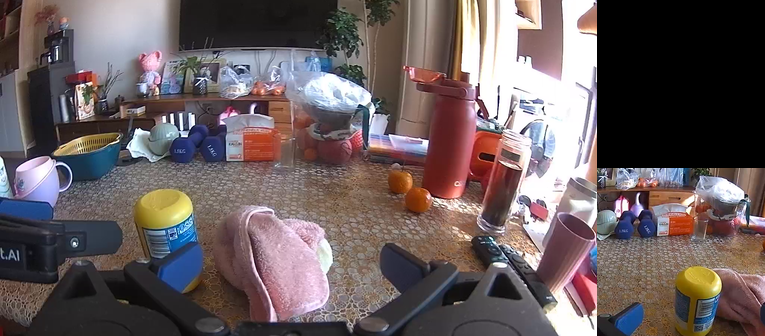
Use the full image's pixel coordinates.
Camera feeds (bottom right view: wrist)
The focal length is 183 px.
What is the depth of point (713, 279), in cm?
23.9
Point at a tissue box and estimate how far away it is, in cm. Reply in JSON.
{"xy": [674, 221], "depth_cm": 61.3}
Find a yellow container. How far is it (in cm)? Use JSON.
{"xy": [697, 301], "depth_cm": 22.7}
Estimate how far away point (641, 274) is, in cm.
41.7
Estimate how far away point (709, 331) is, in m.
0.298
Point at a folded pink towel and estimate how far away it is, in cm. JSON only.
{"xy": [747, 296], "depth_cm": 27.2}
